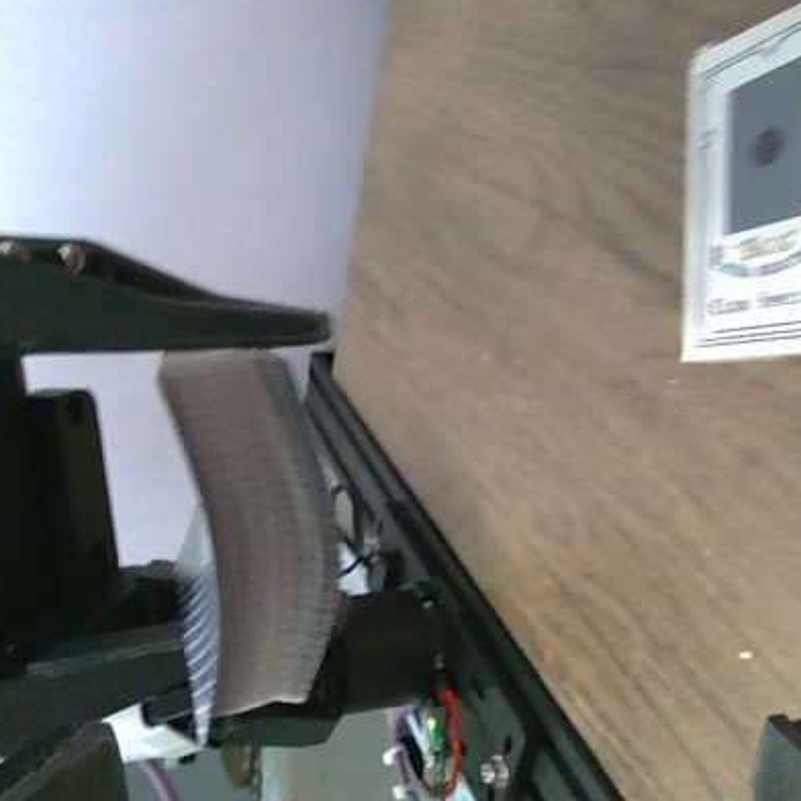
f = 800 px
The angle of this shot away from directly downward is 67 deg.
